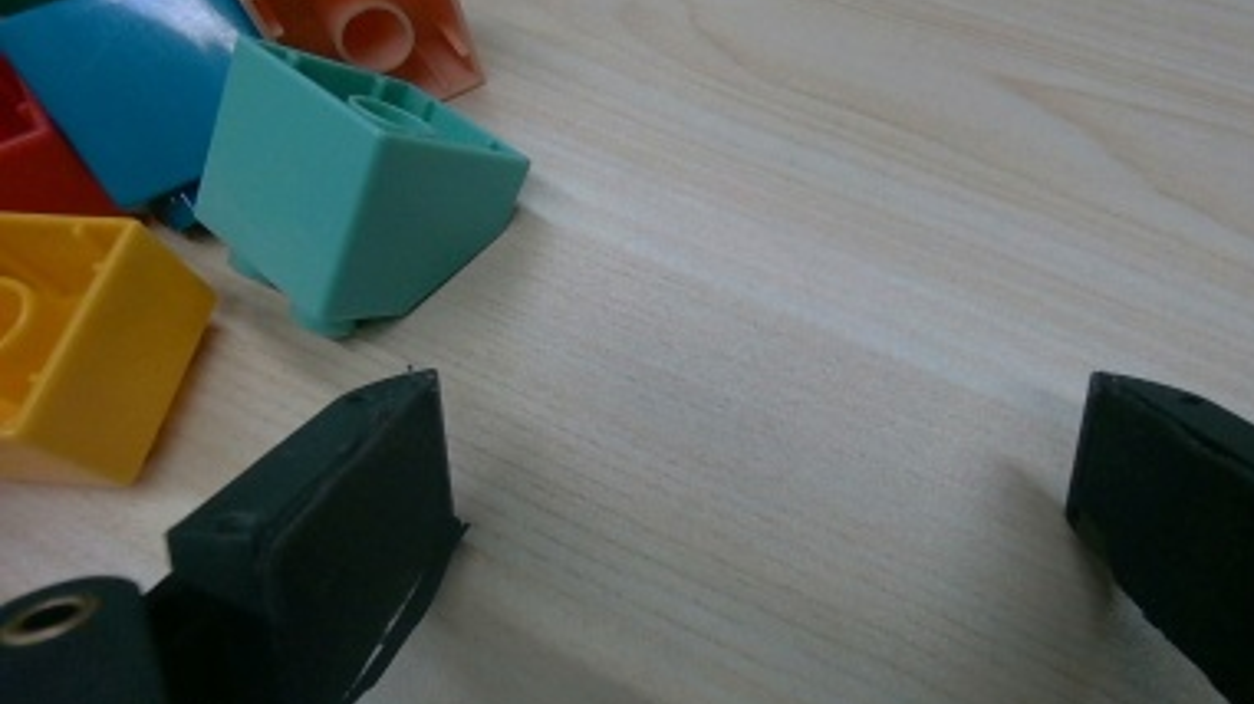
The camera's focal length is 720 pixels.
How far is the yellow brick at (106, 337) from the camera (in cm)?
9.7
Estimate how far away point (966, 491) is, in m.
0.102
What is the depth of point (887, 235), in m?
0.123
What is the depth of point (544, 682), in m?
0.090
